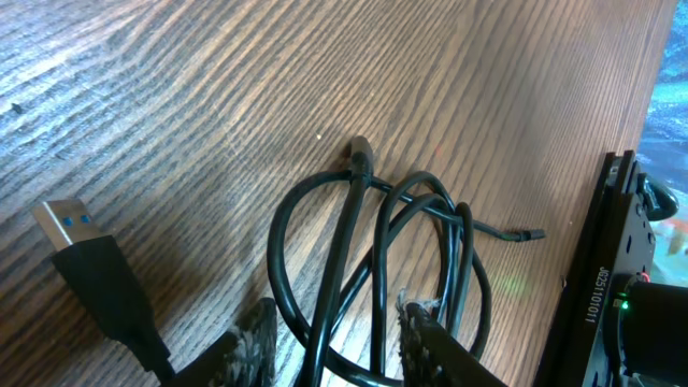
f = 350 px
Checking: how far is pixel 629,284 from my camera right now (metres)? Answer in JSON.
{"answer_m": 0.240}

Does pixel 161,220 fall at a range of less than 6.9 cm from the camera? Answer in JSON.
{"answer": false}

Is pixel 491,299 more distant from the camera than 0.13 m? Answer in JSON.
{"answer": true}

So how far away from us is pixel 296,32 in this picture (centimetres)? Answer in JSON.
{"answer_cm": 13.8}

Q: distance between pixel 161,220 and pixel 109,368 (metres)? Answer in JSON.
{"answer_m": 0.044}

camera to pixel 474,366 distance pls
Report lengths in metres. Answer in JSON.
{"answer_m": 0.061}

